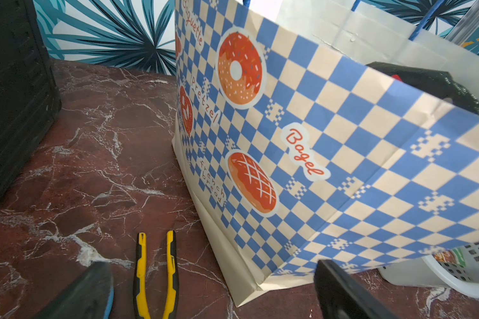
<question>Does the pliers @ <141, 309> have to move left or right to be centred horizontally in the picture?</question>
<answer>right</answer>
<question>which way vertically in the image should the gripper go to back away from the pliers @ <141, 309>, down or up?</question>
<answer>up</answer>
